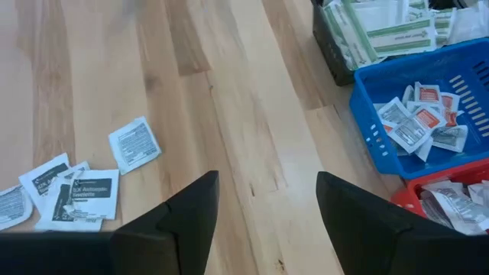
### If the gripper moved left, as seen from its wrist camera, would that carry it toward the packet located at (448, 136)?
no

### Which way should a virtual pan shift the view, right or left, so that the packet located at (448, 136) drifts toward the edge?
left

